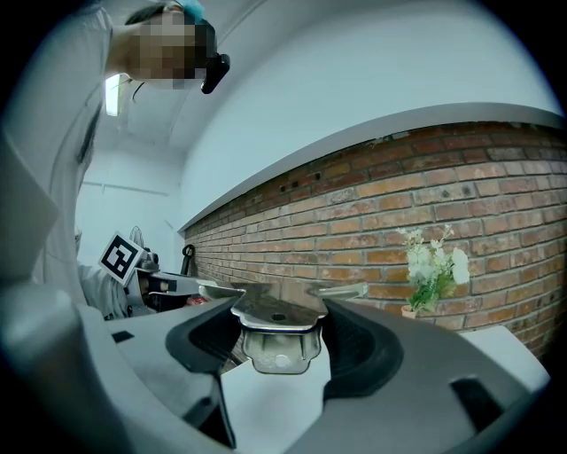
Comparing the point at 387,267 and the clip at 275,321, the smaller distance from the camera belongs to the clip at 275,321.
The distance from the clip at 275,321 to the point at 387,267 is 45.1 centimeters.
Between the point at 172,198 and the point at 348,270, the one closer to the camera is the point at 348,270.
